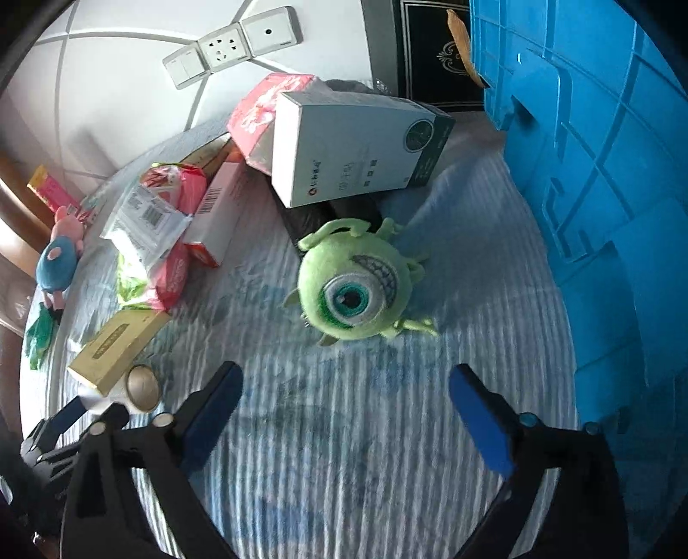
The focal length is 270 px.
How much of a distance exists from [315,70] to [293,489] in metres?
0.574

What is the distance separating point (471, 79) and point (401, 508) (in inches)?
17.28

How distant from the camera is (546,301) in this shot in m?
0.163

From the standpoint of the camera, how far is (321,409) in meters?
0.161

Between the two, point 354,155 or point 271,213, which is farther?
point 271,213

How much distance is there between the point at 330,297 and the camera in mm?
142

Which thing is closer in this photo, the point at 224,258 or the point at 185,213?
the point at 185,213

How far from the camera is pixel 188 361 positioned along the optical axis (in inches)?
7.45

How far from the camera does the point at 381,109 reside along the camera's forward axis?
138mm

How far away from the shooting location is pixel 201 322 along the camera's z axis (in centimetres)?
20.2

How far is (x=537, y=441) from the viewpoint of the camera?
0.178 feet

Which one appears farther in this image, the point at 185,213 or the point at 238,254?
the point at 238,254

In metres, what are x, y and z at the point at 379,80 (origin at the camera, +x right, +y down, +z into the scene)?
(0.050, -0.300, 0.290)

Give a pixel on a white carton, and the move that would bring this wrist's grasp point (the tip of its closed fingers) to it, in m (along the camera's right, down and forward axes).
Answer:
(348, 151), offset (0.002, -0.126, 0.025)

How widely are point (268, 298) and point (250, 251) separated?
0.053 m

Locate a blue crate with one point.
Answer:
(602, 172)

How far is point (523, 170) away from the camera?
17.5 cm

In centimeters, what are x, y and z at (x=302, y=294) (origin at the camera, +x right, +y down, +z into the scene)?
(-2.4, 0.3, 15.2)

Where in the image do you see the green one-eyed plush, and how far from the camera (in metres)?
(355, 293), 0.141 metres

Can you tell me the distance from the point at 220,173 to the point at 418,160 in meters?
0.184
